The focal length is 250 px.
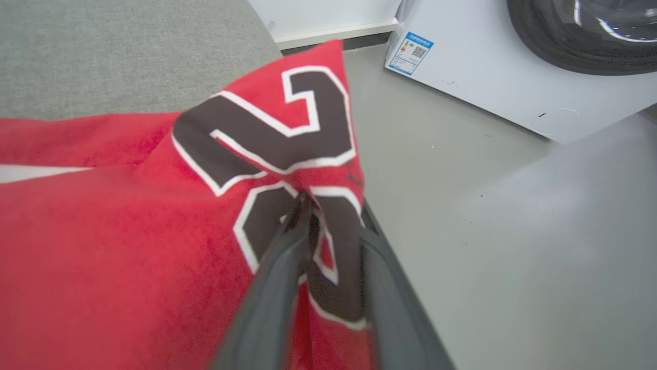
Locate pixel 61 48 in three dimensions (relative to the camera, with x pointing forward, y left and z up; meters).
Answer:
(0.146, 0.166, 0.084)

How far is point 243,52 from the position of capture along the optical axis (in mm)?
198

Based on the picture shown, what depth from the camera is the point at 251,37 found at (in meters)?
0.215

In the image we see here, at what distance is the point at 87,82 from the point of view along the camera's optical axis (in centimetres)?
14.1

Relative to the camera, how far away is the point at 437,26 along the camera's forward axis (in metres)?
0.533

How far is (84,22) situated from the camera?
16.0cm

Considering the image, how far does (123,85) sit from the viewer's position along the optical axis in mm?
148

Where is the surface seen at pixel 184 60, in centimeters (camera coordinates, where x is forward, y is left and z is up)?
(17.2, 10.0, 8.5)

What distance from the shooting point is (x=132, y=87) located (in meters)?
0.150

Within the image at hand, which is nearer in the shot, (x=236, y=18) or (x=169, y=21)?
(x=169, y=21)

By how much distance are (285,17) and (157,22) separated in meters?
0.441

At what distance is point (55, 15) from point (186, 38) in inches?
3.29

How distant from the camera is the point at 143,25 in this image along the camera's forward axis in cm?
17.4

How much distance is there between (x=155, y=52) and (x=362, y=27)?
63.9 centimetres

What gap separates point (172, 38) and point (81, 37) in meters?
0.054

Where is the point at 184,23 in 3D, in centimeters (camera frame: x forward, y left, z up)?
(18.8, 11.0, 12.2)

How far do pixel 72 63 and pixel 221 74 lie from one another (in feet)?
0.283

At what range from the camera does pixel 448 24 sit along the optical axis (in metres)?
0.522

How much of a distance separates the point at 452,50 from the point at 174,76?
1.946 ft
